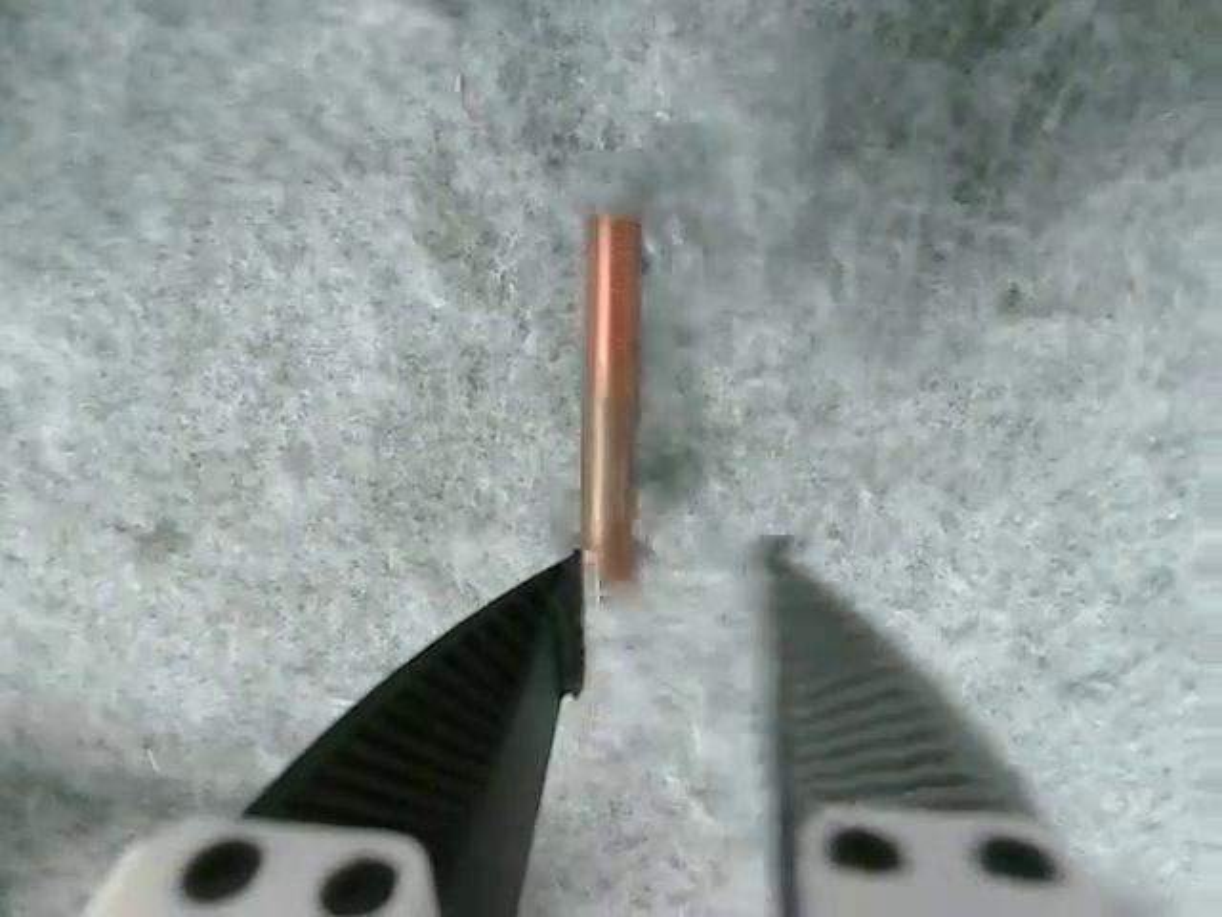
Operator: how wide the copper bolt is?
Robot: 11 mm.
Operator: What depth does the camera see the copper bolt at?
A: 156 mm
B: 84 mm
Robot: A: 156 mm
